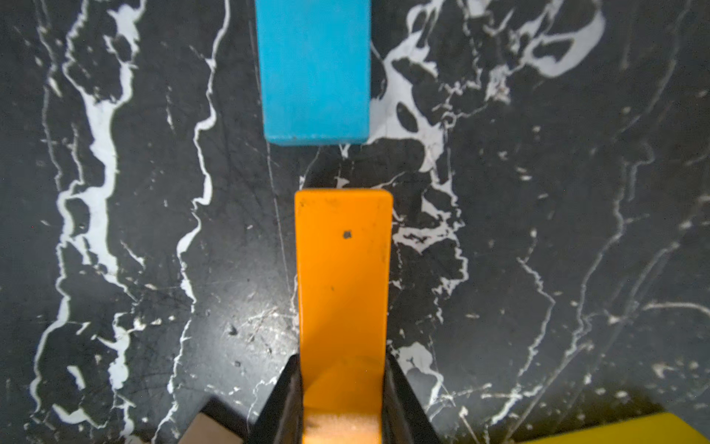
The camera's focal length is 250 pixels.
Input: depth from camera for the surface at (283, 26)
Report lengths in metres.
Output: I'd say 0.063 m.
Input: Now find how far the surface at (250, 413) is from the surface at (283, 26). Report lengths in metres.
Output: That's roughly 0.130 m.
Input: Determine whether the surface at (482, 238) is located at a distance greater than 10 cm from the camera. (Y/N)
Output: N
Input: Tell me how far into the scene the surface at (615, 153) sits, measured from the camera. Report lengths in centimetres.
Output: The surface at (615, 153) sits about 7.7 cm away.
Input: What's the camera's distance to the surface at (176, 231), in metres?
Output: The camera is 0.091 m from the surface at (176, 231).
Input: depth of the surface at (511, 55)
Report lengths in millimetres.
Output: The depth is 73 mm.
